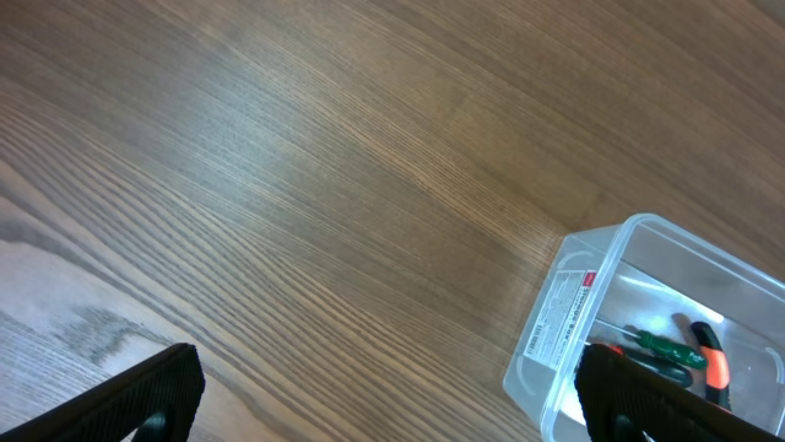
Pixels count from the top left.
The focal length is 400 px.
Tell me whether the jaws would still fall short of the green-handled screwdriver once pushed 4 inches along their axis. Reply YES or NO. -> YES
Tell me whether the container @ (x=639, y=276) is left or right of the end effector. -> right
Operator check: the green-handled screwdriver left or right of TCP? -> right
